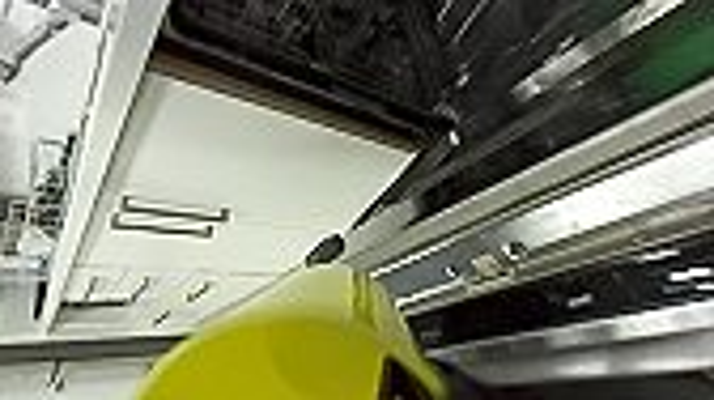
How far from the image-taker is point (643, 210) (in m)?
0.186

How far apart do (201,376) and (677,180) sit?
219 mm

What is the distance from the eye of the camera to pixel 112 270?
125.6cm

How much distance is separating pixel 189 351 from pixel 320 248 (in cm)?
33.2

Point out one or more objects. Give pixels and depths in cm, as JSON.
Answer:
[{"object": "dishwasher", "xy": [554, 202], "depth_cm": 20.3}, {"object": "lime-yellow bowl", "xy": [291, 342], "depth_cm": 14.9}]

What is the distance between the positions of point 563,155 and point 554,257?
0.057 m

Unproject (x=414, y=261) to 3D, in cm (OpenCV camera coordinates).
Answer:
(4.2, 4.4, 27.7)

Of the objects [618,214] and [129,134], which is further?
[129,134]

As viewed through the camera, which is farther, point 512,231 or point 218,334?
point 512,231

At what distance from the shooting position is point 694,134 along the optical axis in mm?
164

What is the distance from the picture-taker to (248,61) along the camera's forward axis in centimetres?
60.8

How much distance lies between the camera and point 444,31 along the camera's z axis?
0.919 m

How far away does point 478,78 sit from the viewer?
83.6 cm

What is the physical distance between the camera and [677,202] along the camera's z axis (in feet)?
0.630

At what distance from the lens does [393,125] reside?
780 millimetres

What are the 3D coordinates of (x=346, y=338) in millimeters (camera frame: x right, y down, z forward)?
(-4, 54, 149)

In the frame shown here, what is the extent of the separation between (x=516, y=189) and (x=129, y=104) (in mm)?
530

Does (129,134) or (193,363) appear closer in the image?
(193,363)
